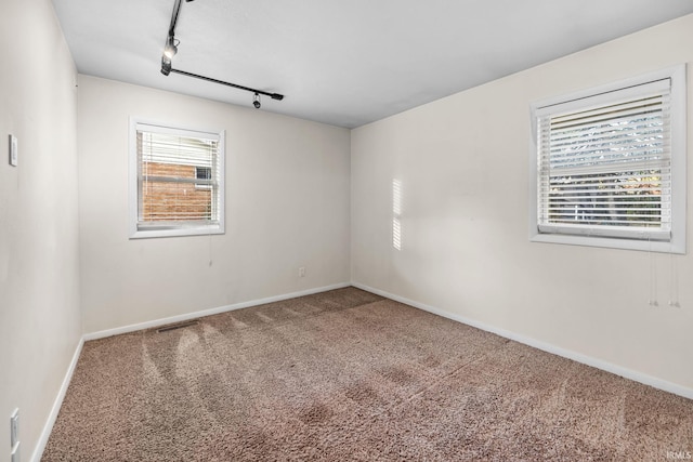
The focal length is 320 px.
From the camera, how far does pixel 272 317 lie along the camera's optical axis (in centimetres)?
362

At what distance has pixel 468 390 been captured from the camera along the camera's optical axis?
2.19m

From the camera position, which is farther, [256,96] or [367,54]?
[256,96]

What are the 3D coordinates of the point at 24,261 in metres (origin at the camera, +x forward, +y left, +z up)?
(1.48, 1.51, -0.14)

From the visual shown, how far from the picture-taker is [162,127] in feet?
10.9

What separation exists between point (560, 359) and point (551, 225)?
1.12m

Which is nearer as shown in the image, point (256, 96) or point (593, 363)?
point (593, 363)

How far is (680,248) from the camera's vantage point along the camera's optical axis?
209cm

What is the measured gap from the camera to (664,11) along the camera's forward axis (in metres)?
1.99

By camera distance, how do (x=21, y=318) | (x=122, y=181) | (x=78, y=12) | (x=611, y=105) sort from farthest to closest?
1. (x=122, y=181)
2. (x=611, y=105)
3. (x=78, y=12)
4. (x=21, y=318)

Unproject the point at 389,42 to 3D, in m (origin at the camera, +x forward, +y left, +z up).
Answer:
(2.38, -0.32, 1.42)

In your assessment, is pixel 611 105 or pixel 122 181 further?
pixel 122 181

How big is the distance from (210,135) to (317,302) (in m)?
2.42

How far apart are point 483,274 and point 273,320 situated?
2303 mm

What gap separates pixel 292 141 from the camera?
4289 millimetres

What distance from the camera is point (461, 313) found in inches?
136

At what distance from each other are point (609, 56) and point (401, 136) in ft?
6.99

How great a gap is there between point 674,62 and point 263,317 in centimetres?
407

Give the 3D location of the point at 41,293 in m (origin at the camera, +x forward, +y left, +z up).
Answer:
(1.75, 1.69, -0.35)

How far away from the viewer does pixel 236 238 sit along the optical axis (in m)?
3.87

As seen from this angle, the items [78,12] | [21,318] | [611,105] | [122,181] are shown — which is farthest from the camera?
[122,181]

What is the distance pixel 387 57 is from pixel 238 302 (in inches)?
124

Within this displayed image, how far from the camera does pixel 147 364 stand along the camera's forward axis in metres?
2.54
